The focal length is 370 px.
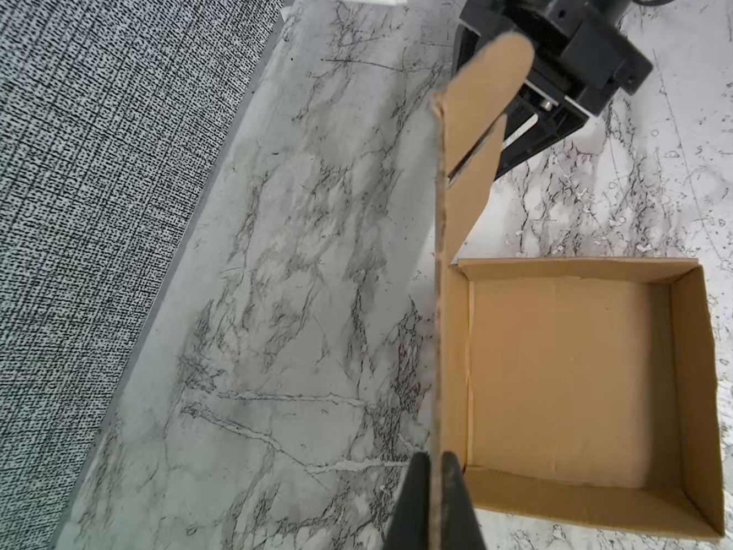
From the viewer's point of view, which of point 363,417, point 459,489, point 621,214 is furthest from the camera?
point 363,417

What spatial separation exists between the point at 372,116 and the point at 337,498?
0.327 metres

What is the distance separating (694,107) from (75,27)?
1.701ft

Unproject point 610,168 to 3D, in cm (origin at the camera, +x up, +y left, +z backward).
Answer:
(8.1, -20.0, -27.2)

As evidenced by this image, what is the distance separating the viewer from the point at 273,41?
1.525ft

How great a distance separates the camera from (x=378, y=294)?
13.21 inches

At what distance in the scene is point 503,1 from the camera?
0.156m

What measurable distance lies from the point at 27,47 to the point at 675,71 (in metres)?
0.523

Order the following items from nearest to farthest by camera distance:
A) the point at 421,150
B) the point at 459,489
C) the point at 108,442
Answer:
the point at 459,489 < the point at 421,150 < the point at 108,442

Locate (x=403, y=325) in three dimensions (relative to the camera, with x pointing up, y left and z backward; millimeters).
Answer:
(-41, -34, -321)

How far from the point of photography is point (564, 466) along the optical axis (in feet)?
0.820

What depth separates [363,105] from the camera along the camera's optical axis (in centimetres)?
38.0

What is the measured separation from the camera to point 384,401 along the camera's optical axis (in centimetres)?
31.6

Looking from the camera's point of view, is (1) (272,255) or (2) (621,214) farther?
(1) (272,255)

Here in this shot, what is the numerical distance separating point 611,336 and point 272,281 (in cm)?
30.3

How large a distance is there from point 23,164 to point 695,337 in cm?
52.7

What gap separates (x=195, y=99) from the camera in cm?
44.2

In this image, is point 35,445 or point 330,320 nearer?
point 330,320

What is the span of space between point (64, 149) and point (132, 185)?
0.193ft

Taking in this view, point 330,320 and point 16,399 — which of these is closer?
point 330,320

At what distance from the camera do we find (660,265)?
0.208 m

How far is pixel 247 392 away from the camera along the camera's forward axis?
37.1cm

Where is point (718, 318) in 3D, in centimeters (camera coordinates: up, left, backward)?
(-3.0, -25.0, -22.7)
